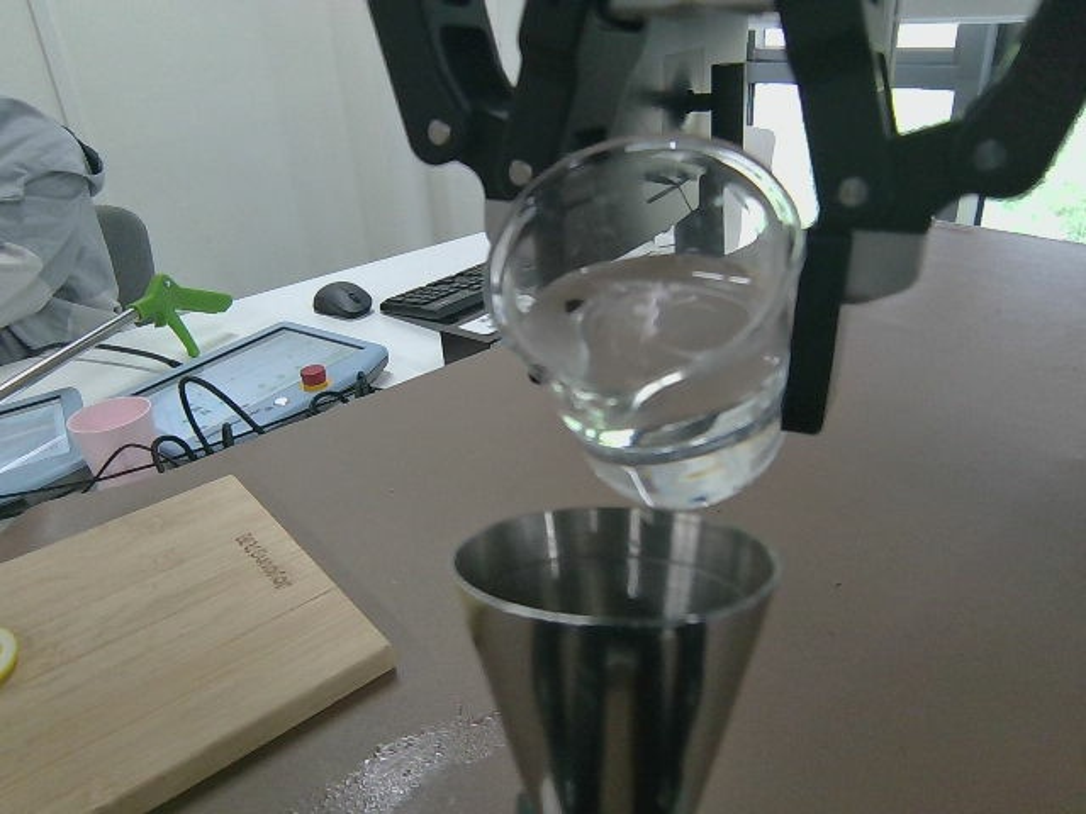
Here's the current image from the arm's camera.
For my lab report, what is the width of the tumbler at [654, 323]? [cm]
5.7 centimetres.
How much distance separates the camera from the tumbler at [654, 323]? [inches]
5.7 inches.
